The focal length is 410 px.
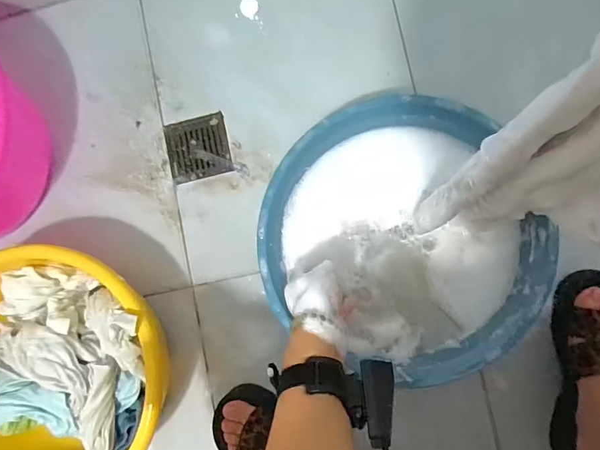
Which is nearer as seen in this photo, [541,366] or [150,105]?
[541,366]

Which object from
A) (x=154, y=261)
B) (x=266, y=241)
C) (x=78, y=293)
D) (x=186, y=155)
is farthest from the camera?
(x=154, y=261)

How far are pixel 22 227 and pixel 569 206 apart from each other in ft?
2.390

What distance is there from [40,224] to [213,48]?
0.396 metres

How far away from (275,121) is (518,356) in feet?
1.622

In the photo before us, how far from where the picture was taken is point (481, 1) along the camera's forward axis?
59.4 centimetres

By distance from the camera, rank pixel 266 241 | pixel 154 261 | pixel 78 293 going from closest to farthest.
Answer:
pixel 266 241 < pixel 78 293 < pixel 154 261

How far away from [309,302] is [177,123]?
1.387ft

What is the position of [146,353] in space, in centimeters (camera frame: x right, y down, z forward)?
(-19.1, 16.0, 50.8)

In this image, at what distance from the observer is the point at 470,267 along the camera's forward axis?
1.697 ft

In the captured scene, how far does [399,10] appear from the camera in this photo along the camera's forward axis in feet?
2.104

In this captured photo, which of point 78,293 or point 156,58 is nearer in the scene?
point 78,293

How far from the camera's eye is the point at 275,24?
641 mm

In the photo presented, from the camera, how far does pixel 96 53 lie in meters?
0.700

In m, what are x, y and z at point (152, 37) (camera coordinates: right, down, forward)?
(-0.238, -0.302, 0.695)

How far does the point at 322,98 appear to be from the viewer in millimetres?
644

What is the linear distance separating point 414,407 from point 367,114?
399 mm

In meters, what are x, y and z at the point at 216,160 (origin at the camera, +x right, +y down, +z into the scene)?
(-0.132, -0.101, 0.667)

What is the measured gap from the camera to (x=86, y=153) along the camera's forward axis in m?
0.682

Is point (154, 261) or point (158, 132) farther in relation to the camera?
point (154, 261)

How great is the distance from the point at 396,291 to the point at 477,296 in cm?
10.0

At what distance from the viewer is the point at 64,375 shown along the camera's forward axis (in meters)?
0.524

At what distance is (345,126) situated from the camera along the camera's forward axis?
0.531 meters
